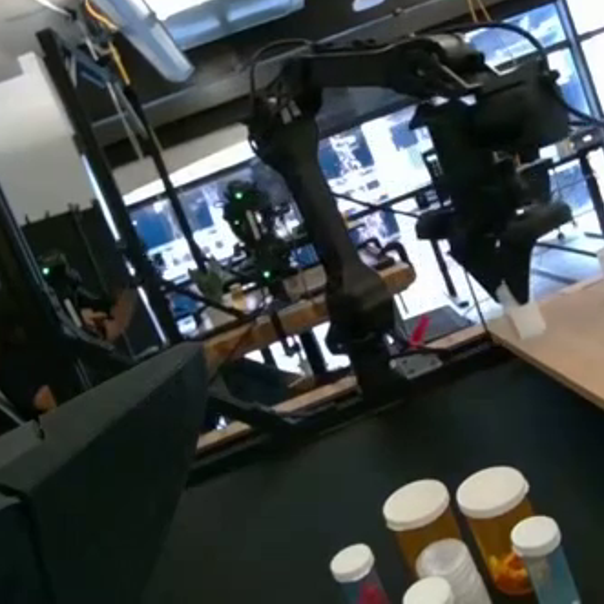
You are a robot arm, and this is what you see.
<question>Do the fingers need to come up or go down in the wrist cam's view to aim at the white cap at (493, 491)?
(a) up
(b) down</question>
<answer>b</answer>
<question>Relative to my gripper, is the white cap at (493, 491) on the left or the right?
(a) left
(b) right</question>
<answer>b</answer>
<question>At what distance from the camera does the white cap at (493, 491) appear?
(a) 369 millimeters
(b) 727 millimeters
(c) 1434 millimeters</question>
<answer>a</answer>
